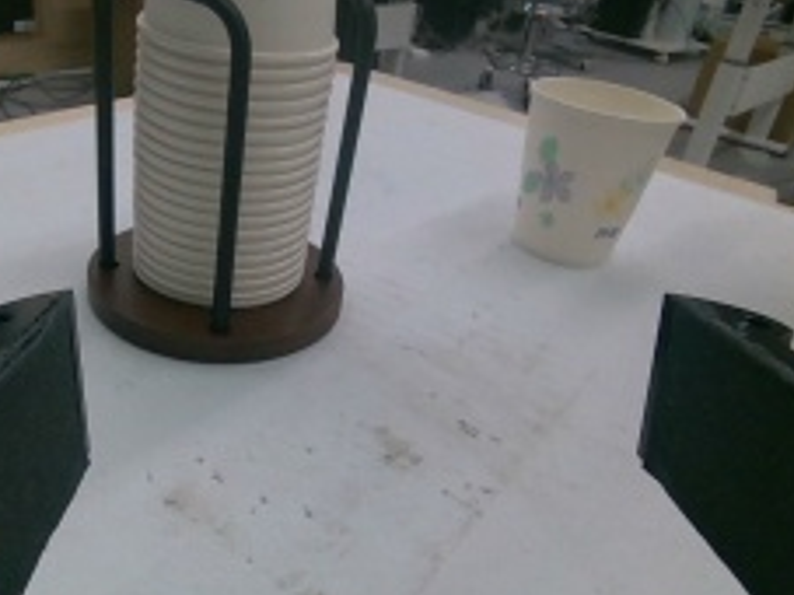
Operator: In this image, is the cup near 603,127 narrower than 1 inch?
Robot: nope
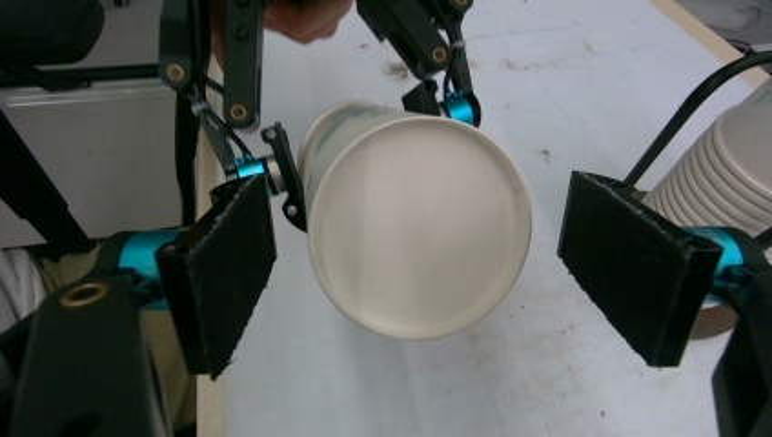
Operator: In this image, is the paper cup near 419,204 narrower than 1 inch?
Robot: nope
